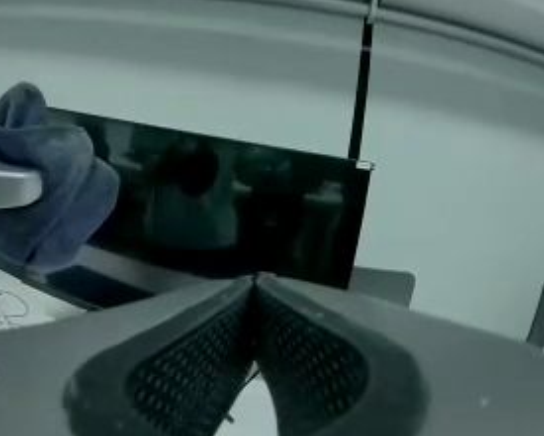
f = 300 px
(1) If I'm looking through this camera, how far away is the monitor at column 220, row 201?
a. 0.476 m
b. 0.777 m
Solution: a
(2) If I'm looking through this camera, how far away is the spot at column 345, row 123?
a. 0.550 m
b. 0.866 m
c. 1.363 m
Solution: b
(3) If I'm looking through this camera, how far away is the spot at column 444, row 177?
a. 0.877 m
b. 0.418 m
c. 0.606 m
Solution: a
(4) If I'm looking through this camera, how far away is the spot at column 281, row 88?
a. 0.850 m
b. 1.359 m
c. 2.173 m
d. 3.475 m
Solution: a
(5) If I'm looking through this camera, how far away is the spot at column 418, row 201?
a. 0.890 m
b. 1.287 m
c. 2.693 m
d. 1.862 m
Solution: a
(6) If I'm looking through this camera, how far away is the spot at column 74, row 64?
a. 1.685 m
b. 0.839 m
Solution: b
